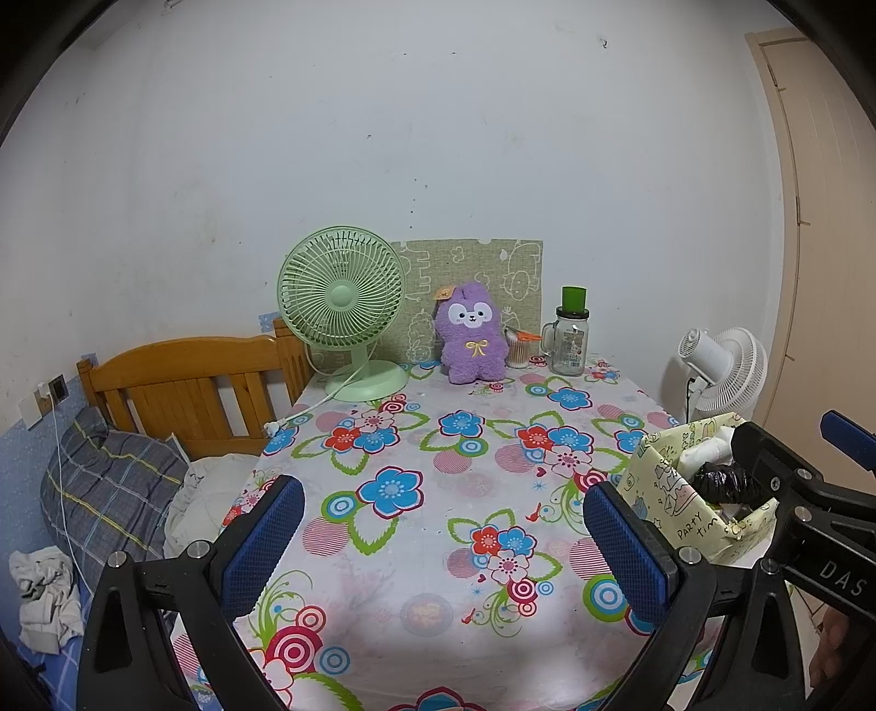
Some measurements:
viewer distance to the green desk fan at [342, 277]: 500 millimetres
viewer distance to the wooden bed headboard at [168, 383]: 720 millimetres
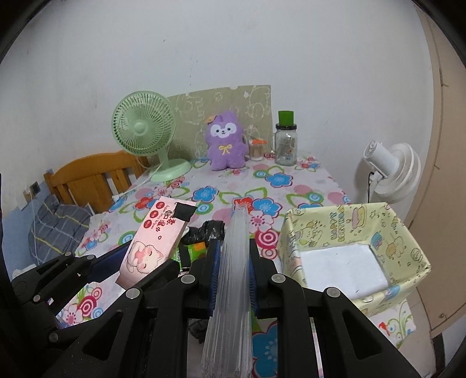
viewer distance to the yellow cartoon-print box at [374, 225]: 242 millimetres
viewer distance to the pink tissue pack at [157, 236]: 134 millimetres
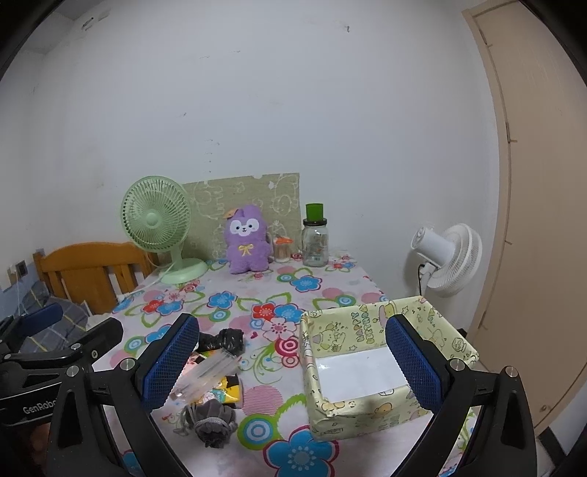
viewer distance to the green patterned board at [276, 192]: 747 millimetres
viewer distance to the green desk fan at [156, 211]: 504 millimetres
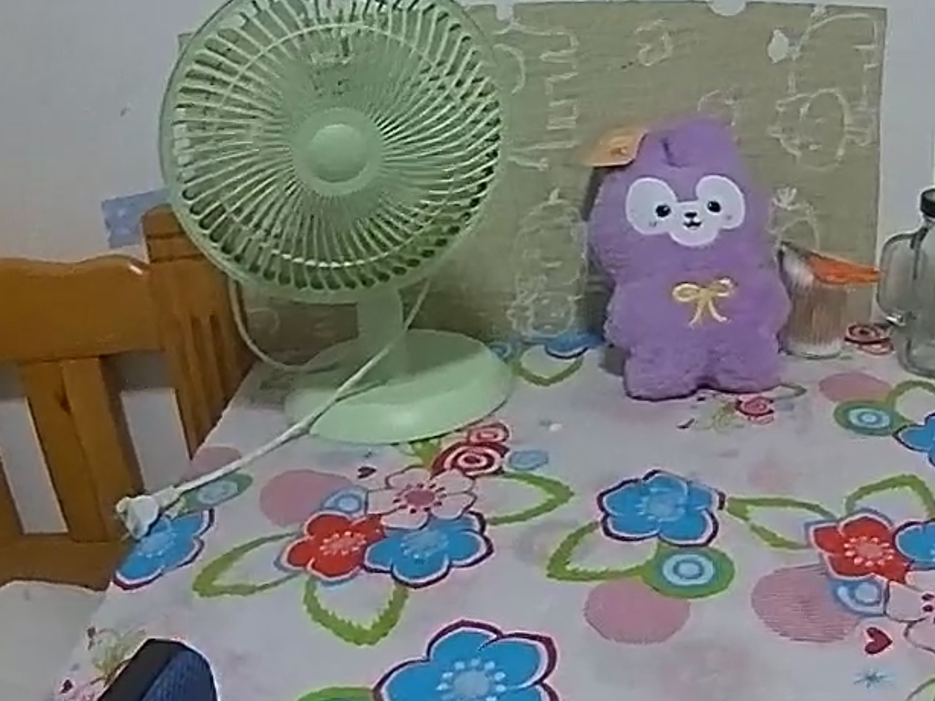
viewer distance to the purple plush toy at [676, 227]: 687 millimetres
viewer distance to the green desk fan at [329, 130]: 507 millimetres
